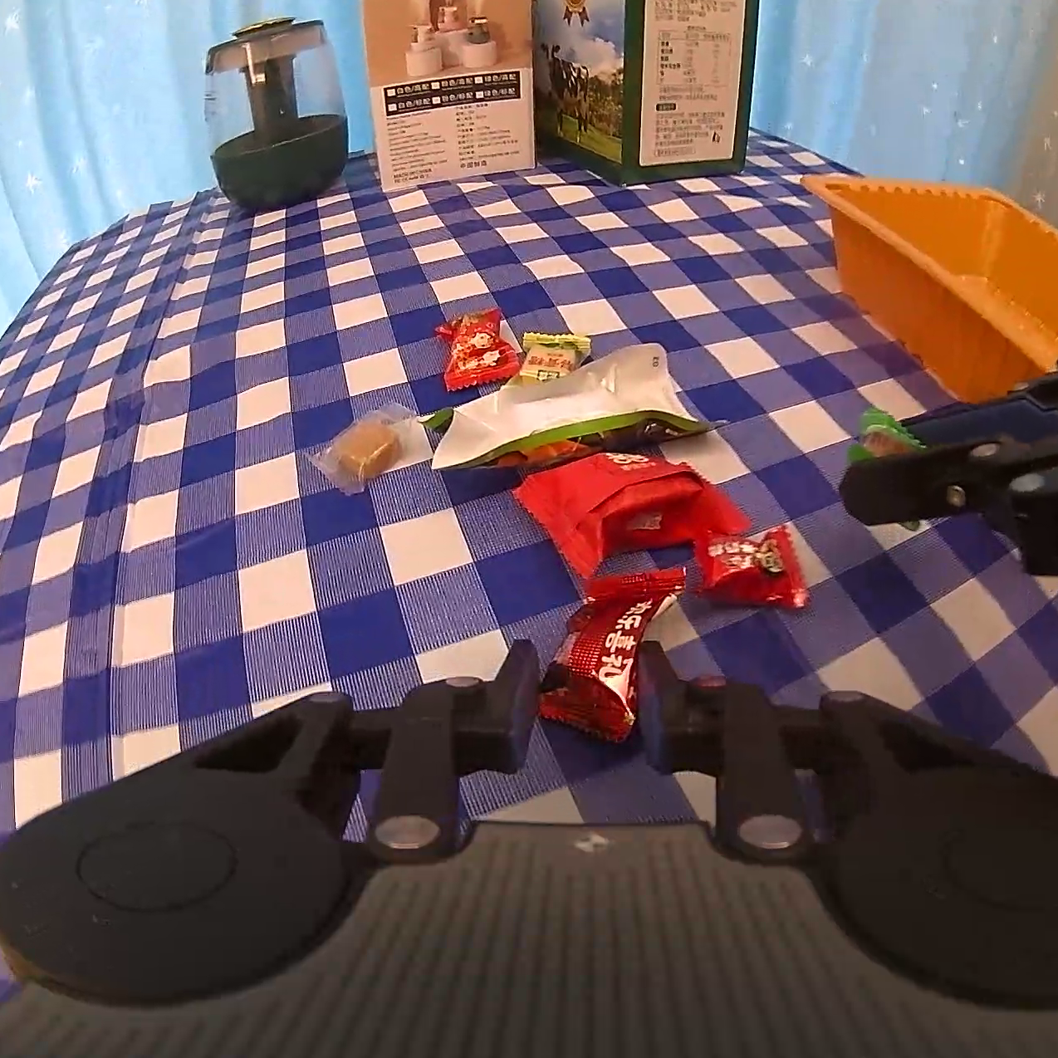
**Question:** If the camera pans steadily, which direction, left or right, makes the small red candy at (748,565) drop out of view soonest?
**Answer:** left

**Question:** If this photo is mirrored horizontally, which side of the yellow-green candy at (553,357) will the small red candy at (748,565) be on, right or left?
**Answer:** left

